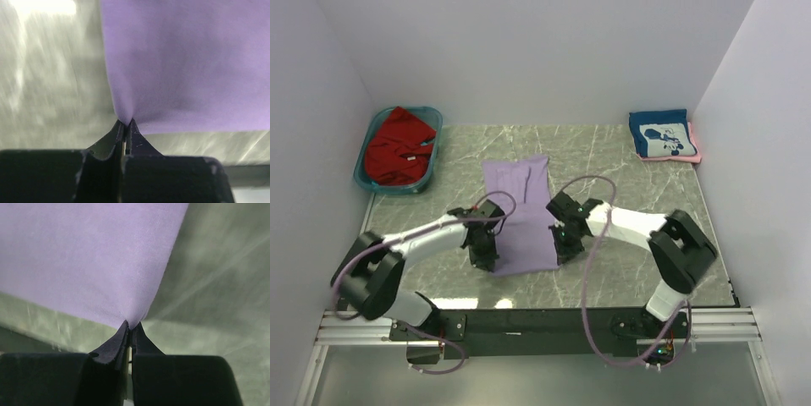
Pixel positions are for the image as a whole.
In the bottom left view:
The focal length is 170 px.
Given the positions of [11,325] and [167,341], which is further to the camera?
[11,325]

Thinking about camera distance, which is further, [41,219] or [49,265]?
[49,265]

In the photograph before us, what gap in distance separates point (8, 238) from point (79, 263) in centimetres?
6.0

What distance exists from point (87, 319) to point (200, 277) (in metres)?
0.134

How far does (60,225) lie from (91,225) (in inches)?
0.89

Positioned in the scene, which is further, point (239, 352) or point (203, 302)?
point (239, 352)

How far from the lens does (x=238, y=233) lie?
0.094 meters

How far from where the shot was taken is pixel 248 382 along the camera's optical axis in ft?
0.637

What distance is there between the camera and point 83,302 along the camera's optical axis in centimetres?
15.7

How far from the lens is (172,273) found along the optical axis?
0.122 m

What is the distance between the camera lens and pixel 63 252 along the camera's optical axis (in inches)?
4.82

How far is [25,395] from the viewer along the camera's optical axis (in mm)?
29

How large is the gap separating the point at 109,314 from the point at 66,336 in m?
0.117

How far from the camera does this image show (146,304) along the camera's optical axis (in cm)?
13.7

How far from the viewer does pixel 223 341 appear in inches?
6.18

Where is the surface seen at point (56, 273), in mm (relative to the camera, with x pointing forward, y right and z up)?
(140, -70, 25)

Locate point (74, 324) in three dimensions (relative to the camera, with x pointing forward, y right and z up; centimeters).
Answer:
(20.8, -8.1, -2.6)

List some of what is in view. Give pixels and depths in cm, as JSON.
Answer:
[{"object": "cloth", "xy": [89, 262], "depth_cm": 12.2}]
